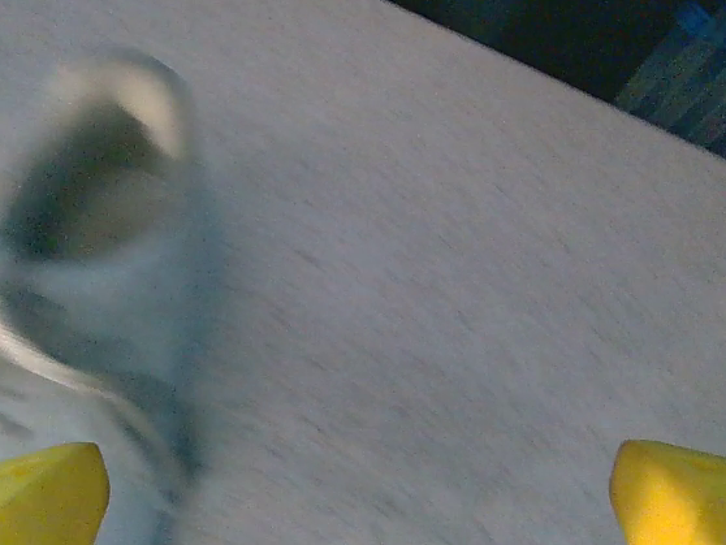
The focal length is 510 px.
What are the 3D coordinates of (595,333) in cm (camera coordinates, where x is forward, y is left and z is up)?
(32.6, -14.8, -3.9)

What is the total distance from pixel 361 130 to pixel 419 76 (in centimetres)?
9.0

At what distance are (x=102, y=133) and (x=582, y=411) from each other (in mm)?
285

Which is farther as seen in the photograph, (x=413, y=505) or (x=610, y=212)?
(x=610, y=212)

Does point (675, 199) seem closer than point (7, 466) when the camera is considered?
No

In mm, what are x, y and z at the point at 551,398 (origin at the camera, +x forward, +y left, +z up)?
(294, -108, -73)

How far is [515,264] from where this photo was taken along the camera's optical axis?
0.34 m

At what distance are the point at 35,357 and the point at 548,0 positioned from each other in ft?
1.46

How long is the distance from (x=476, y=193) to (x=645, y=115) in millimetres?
216

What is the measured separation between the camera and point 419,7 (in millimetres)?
460

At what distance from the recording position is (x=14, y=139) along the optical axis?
0.29 meters

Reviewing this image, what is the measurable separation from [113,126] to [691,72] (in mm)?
443

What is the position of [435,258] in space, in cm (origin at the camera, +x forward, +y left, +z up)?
(32.5, -4.6, 0.9)

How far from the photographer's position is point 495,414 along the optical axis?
28.0 centimetres

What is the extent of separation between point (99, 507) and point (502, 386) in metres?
0.24

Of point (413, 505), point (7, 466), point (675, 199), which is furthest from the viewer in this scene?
point (675, 199)

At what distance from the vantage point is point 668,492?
0.260 ft

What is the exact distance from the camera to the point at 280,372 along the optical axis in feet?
0.86

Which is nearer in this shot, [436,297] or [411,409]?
[411,409]

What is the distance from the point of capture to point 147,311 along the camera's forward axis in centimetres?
18.0

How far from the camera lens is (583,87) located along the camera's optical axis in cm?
46.2

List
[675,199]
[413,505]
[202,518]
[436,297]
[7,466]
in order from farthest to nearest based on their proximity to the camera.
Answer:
[675,199], [436,297], [413,505], [202,518], [7,466]

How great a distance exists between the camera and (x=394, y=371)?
0.913 feet
